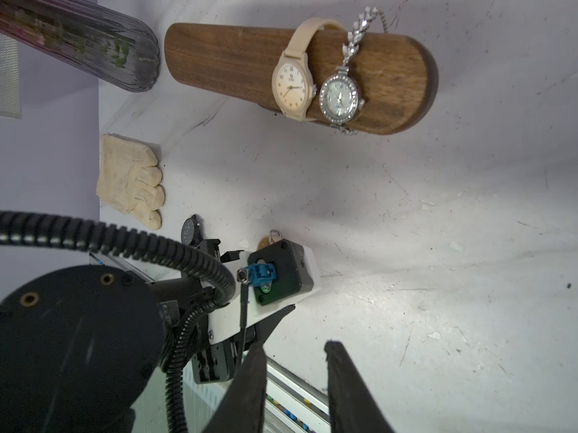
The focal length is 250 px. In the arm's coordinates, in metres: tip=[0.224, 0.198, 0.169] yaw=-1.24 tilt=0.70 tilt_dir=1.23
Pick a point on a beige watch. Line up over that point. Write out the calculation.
Beige watch: at (292, 80)
Where the gripper would land: (391, 267)
Offset right in the picture ~ -0.044 m
Offset up in the picture ~ 0.129 m
Picture right, in the arm's axes = (cos(yaw), sin(yaw)) = (cos(-1.24), sin(-1.24)) = (0.325, -0.946)
Picture up, in the arm's axes = (-sin(yaw), cos(yaw)) = (0.946, 0.325)
Move = offset right * picture right + offset up * picture up = -0.044 * (0.325, -0.946) + 0.129 * (0.946, 0.325) = (0.108, 0.084) m
Target = tip + move = (0.224, 0.198) + (0.108, 0.084) = (0.332, 0.282) m
Length of the move = sqrt(0.108**2 + 0.084**2) = 0.137 m
Lined up to begin with (within 0.02 m)? 0.137 >= 0.02, so no
